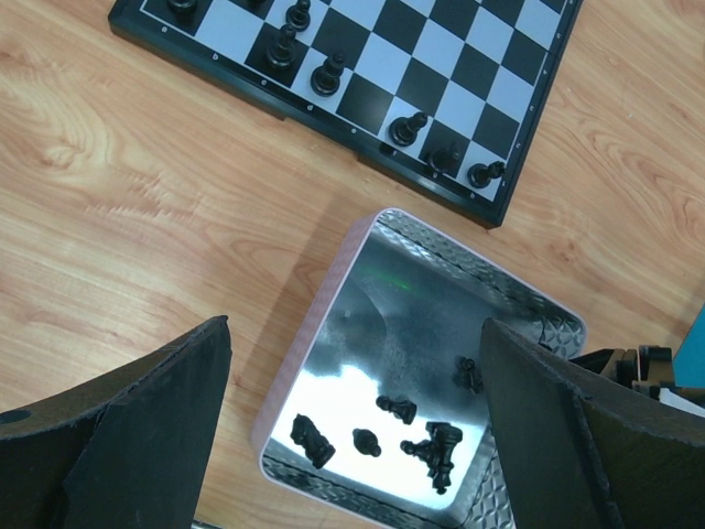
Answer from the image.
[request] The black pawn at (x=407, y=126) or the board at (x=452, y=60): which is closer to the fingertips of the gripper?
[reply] the black pawn
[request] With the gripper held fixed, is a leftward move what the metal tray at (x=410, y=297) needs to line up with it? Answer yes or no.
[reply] yes
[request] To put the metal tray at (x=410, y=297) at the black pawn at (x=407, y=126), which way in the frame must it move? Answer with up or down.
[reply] up
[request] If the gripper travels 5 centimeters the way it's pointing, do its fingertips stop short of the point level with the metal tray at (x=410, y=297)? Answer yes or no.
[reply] yes
